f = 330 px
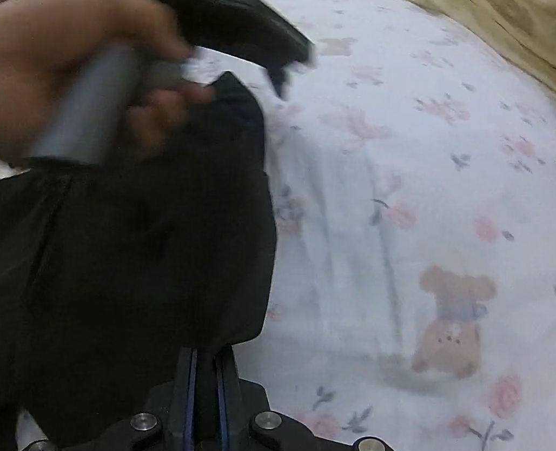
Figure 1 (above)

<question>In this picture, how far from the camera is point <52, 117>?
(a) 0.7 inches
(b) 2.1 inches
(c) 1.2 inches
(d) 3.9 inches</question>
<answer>d</answer>
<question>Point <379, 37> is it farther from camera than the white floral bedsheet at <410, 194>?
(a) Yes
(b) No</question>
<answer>a</answer>
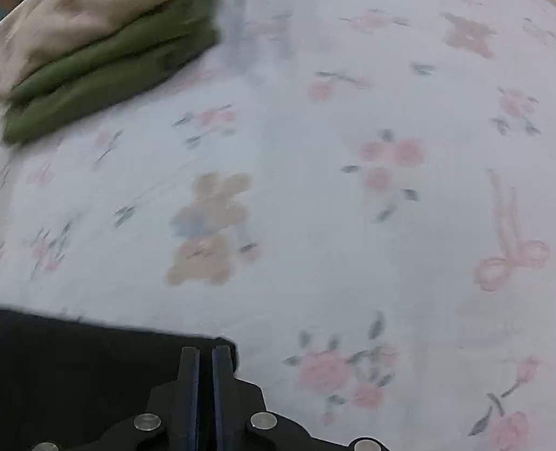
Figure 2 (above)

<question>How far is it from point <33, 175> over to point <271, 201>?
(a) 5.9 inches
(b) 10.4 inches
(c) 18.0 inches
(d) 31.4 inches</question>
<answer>b</answer>
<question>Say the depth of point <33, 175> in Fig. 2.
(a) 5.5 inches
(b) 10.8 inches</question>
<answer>b</answer>
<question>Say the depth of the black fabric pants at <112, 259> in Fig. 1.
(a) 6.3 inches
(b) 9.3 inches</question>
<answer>b</answer>
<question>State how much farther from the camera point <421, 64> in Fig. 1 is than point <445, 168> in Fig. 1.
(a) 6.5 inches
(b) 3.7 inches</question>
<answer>b</answer>
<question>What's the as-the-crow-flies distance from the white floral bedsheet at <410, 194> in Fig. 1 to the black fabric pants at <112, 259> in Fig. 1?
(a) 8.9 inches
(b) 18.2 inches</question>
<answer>a</answer>
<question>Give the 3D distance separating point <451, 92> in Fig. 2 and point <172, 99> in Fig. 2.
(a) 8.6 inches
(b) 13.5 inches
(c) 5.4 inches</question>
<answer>a</answer>
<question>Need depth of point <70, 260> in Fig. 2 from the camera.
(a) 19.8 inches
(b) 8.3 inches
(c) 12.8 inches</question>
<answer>b</answer>
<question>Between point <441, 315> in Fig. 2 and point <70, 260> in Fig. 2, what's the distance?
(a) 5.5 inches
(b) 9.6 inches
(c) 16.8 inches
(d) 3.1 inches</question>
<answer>b</answer>
